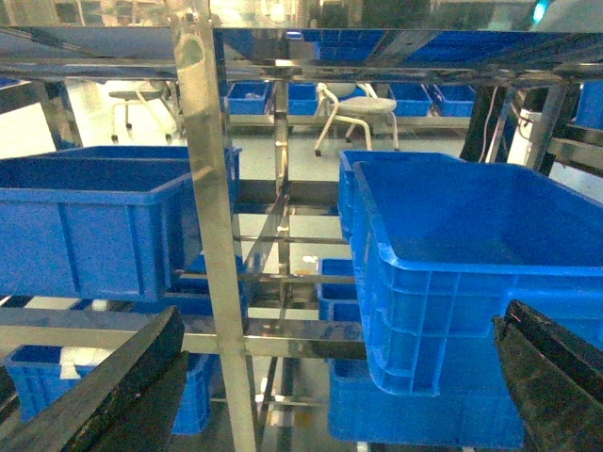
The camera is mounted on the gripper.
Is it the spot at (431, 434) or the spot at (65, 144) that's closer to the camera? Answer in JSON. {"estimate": "spot at (431, 434)"}
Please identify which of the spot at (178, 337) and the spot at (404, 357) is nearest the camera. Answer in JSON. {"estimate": "spot at (178, 337)"}
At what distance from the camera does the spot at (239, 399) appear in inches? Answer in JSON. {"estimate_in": 23.7}
